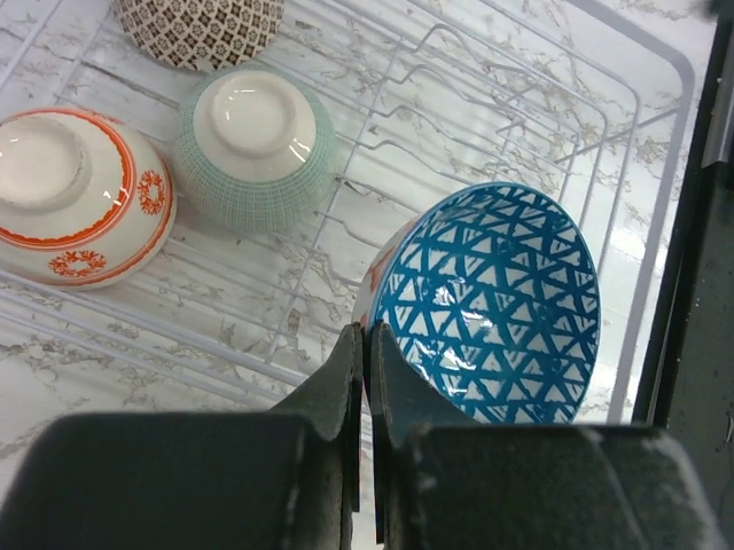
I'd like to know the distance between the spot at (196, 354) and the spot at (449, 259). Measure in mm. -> Around 192mm
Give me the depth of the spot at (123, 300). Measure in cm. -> Around 29.6cm
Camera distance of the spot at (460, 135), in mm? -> Around 380mm
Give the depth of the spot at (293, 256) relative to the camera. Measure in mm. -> Around 330mm
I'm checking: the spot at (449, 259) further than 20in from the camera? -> Nope
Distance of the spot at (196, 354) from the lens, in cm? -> Around 30.3cm
